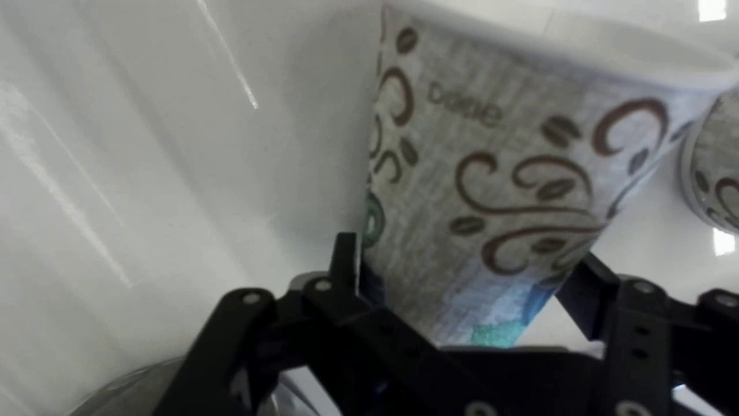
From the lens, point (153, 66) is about 15.5 centimeters away.
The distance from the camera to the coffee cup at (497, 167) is 9.6 centimeters.
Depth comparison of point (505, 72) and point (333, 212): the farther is point (333, 212).
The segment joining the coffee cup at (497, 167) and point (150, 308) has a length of 18.5 centimeters.
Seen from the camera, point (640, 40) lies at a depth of 14.3 centimeters.
